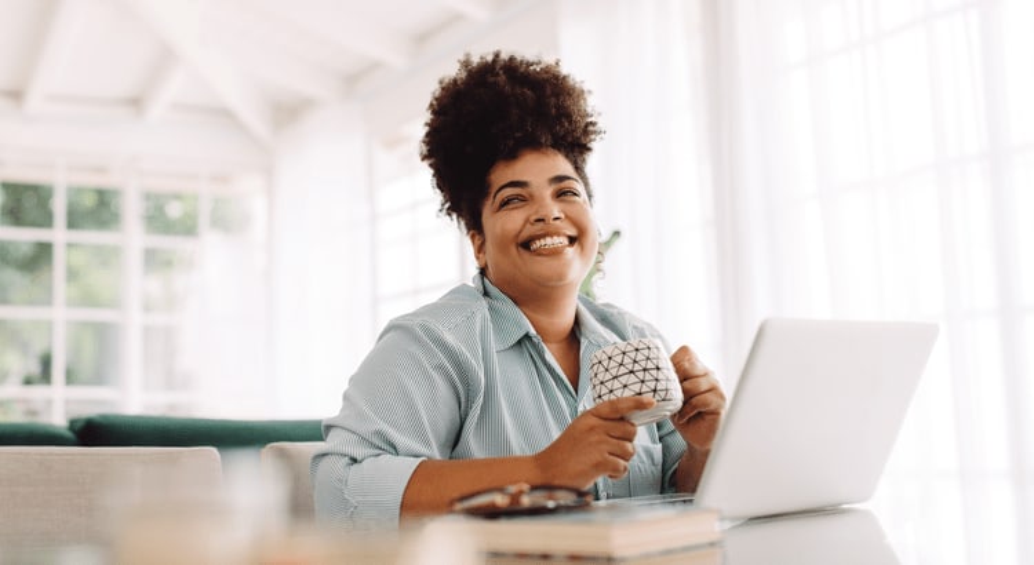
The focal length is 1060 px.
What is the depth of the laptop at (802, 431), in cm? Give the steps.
Edges: (694, 501), (938, 327)
Actual size ≈ 32.9 cm
Size in pixels = √((938 − 694)² + (501 − 327)²) = 300 px
Depth = focal length × actual size / size in pixels = 1060 × 32.9 / 300 = 116.2 cm
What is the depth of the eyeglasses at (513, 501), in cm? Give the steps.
Edges: (452, 506), (591, 495)
Actual size ≈ 11.5 cm
Size in pixels = √((591 − 452)² + (506 − 495)²) = 139 px
Depth = focal length × actual size / size in pixels = 1060 × 11.5 / 139 = 87.7 cm
